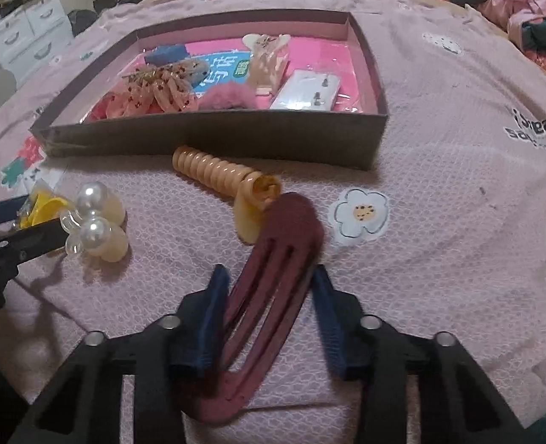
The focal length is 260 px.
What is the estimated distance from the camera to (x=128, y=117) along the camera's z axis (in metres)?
0.136

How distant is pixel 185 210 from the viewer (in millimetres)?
140

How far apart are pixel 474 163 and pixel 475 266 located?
0.080 m

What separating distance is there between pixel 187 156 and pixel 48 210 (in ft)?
0.366

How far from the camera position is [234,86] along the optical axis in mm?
147

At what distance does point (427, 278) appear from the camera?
4.24 inches

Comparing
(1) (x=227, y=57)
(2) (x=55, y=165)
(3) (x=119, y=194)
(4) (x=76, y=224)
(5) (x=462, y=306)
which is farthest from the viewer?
(1) (x=227, y=57)

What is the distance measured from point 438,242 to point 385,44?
9.49 inches

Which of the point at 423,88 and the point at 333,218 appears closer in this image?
the point at 333,218

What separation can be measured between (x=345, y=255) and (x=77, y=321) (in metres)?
0.150

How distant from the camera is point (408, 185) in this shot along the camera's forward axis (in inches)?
5.41

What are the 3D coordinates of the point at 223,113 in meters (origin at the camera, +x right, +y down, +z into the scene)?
(-0.027, -0.057, 0.128)

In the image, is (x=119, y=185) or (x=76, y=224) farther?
(x=119, y=185)

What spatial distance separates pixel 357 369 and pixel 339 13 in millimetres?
337

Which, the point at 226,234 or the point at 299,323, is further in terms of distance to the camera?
the point at 226,234

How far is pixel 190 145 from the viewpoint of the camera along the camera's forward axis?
6.01 inches

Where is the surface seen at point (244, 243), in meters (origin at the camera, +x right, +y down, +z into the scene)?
(-0.014, 0.011, 0.129)

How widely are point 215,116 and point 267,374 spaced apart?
0.420 feet

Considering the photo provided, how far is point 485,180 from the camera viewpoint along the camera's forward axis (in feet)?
0.427

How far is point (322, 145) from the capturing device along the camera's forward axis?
14.0cm

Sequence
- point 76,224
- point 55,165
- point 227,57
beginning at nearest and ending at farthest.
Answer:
point 76,224 < point 55,165 < point 227,57

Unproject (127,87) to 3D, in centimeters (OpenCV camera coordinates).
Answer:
(-12.6, -11.4, 17.7)

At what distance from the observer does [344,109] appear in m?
0.173
